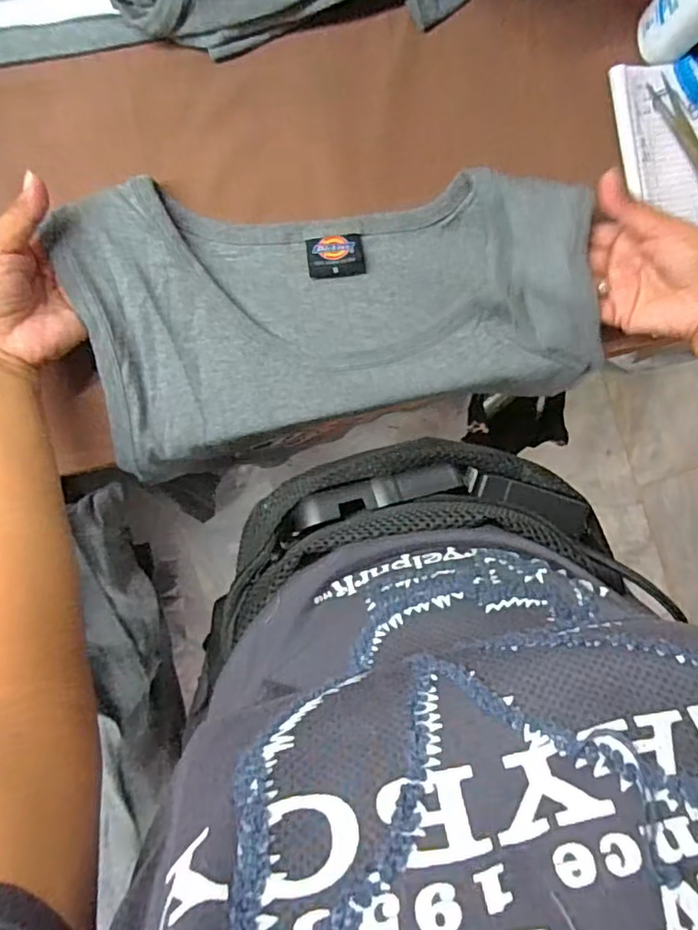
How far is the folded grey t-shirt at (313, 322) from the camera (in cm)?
42.6
